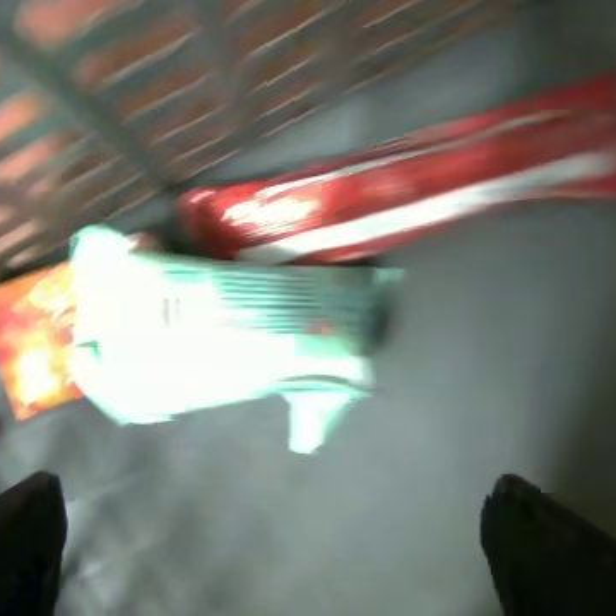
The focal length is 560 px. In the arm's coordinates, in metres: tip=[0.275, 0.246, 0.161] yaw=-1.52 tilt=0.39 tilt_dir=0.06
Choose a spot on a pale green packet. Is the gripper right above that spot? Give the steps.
Pale green packet: at (216, 325)
Where the gripper would land: (268, 386)
Error right in the picture ≈ -0.018 m
Error up in the picture ≈ 0.022 m
Picture right, in the arm's axes = (cos(yaw), sin(yaw)) = (cos(-1.52), sin(-1.52)) = (0.051, -0.999)
Picture up, in the arm's axes = (-sin(yaw), cos(yaw)) = (0.999, 0.051)
Move = error right * picture right + error up * picture up = -0.018 * (0.051, -0.999) + 0.022 * (0.999, 0.051) = (0.021, 0.019) m
New position = tip + move = (0.275, 0.246) + (0.021, 0.019) = (0.296, 0.265) m
Length of the move = sqrt(0.021^2 + 0.019^2) = 0.028 m
Lined up (within 0.02 m)? 0.028 >= 0.02, so no
